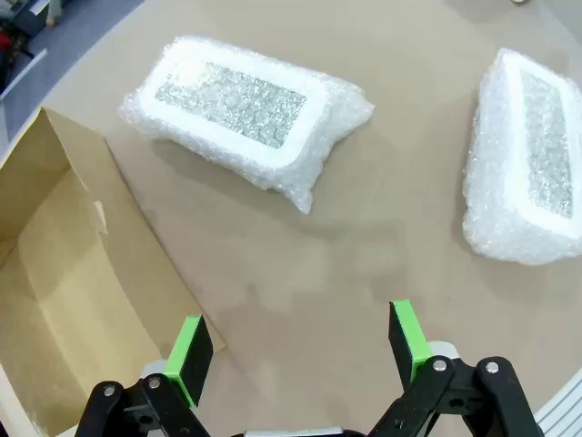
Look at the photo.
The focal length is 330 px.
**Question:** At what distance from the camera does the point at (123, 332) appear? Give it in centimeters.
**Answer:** 26.4

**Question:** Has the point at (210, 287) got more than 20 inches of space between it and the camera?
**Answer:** no

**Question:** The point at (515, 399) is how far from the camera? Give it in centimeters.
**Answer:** 7.1

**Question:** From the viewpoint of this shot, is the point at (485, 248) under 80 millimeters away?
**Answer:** no

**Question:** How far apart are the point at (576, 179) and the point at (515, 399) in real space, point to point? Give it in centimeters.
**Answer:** 16.9

